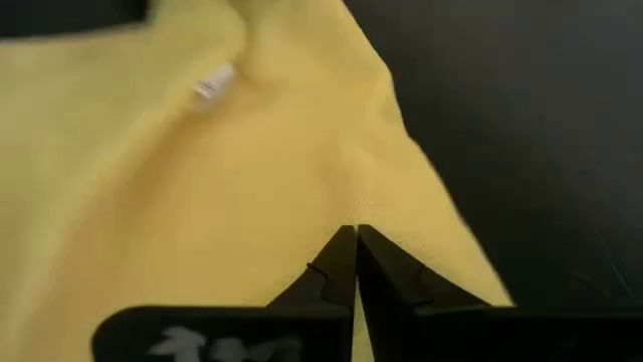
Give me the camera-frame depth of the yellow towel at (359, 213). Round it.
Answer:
5 inches.
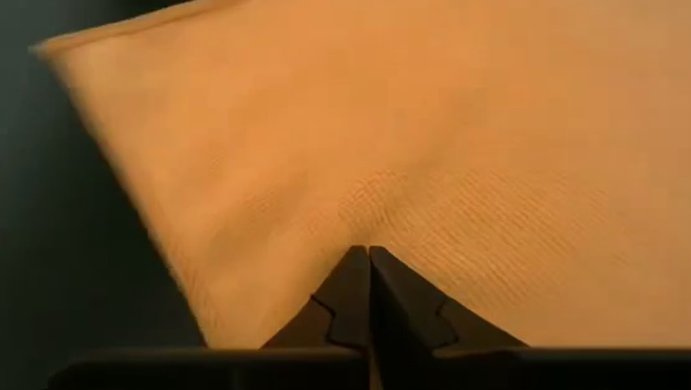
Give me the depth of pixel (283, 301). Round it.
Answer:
4 inches.
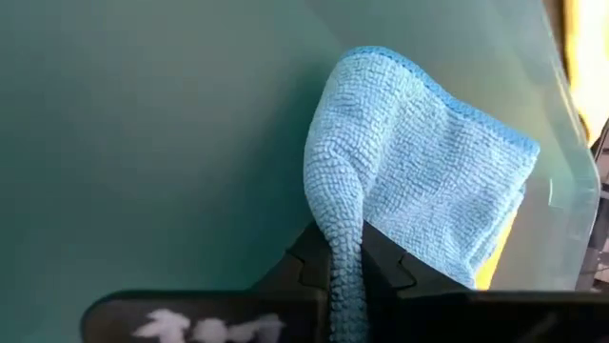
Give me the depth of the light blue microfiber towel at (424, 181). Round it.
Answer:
5 inches.
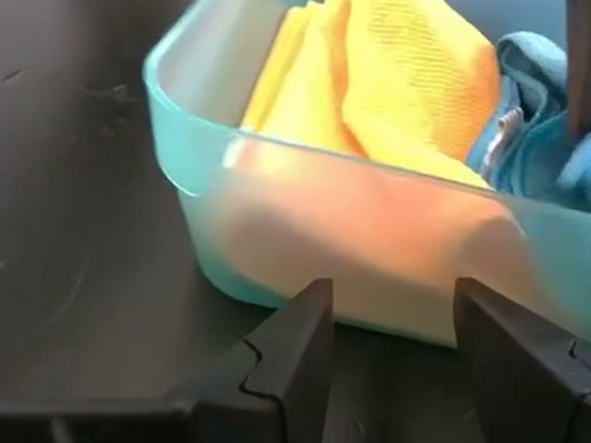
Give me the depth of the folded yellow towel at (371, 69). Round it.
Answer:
6 inches.
